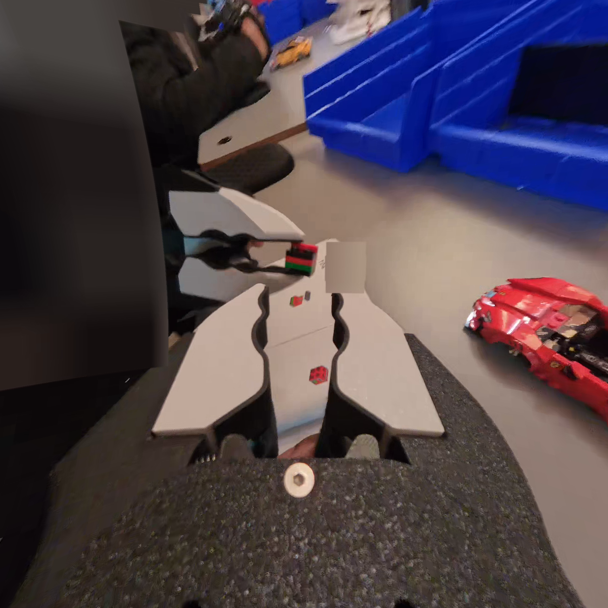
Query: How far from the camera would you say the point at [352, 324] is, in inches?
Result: 4 in
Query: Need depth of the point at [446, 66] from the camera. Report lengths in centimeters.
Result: 26 cm
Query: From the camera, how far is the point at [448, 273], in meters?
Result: 0.25 m
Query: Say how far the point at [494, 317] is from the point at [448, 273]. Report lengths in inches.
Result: 3 in
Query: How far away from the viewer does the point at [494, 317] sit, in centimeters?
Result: 19 cm
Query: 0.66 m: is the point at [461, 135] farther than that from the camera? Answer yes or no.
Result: no
